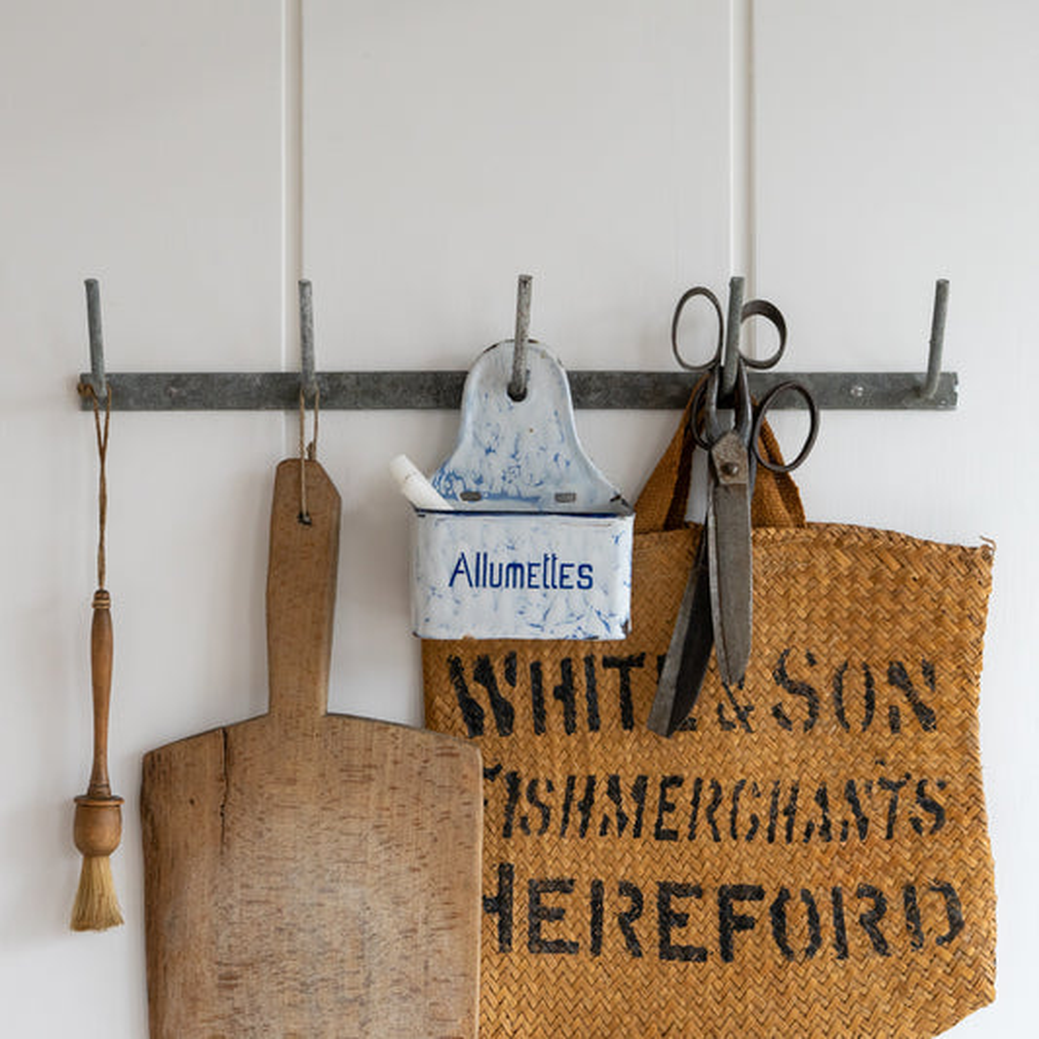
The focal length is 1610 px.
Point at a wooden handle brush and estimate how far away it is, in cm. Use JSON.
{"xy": [98, 792], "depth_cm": 85.1}
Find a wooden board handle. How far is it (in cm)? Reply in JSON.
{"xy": [301, 591], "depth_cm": 85.0}
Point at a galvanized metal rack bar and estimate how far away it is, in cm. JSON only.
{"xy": [447, 384], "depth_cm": 86.4}
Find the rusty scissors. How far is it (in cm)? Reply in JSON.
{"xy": [726, 509], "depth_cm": 83.3}
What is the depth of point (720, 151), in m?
0.870
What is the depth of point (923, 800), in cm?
85.4
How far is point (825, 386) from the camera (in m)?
0.867
